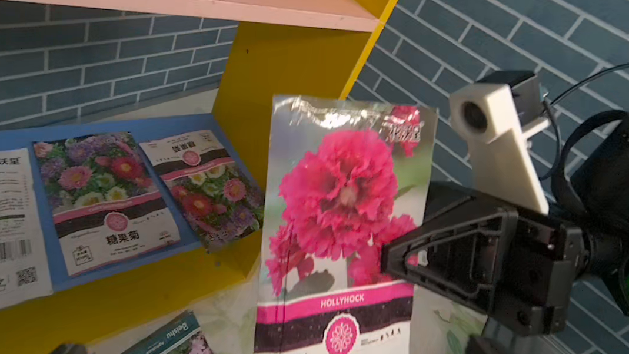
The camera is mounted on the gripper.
Query: Sweeping your gaze from the left side of the picture, which of the mixed-flower packet seen at column 219, row 198 or the flower packet seen at column 349, row 151 would you notice earlier?
Result: The mixed-flower packet
Query: If the robot's rightward approach in the camera view was meant to end in line with the mixed-flower packet seen at column 219, row 198, which error did it make, stopped short or overshot?
Result: Overshot
